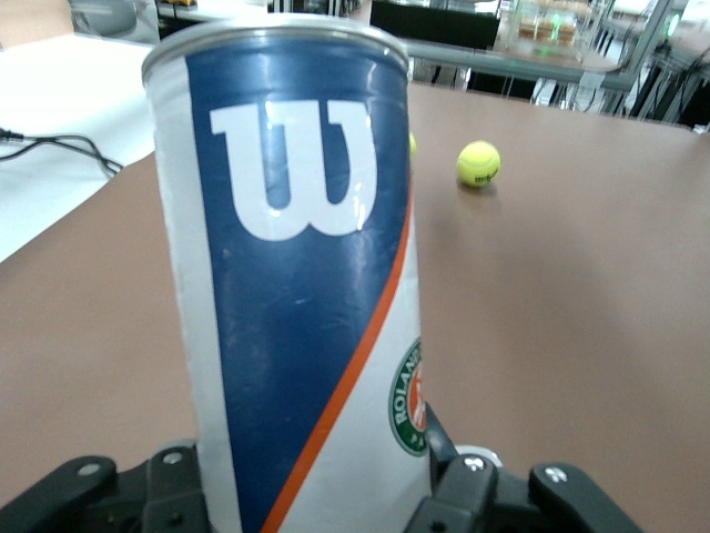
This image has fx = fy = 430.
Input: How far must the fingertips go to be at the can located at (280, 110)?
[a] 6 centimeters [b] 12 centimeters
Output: b
